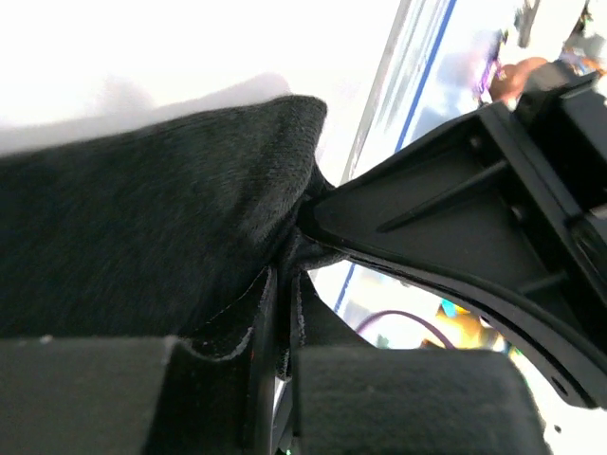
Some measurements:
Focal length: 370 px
<question>What's the depth of the surface at [303, 226] in this frame?</question>
<answer>5.9 inches</answer>
<question>What's the depth of the surface at [251, 264] in this frame?</question>
<answer>5.3 inches</answer>
<question>What's the depth of the surface at [424, 213] in this frame?</question>
<answer>5.1 inches</answer>
<question>What's the depth of the surface at [310, 114] in this frame?</question>
<answer>5.2 inches</answer>
<question>What's the depth of the surface at [287, 402] in this frame?</question>
<answer>11.4 inches</answer>
<question>What's the depth of the surface at [166, 300] in this frame?</question>
<answer>4.0 inches</answer>
<question>the surface at [89, 300] further than 1.6 inches from cam
Reply YES or NO.</question>
<answer>YES</answer>
<question>I'd like to know the distance between the surface at [310, 114] and the surface at [424, 213].</question>
<answer>2.1 inches</answer>
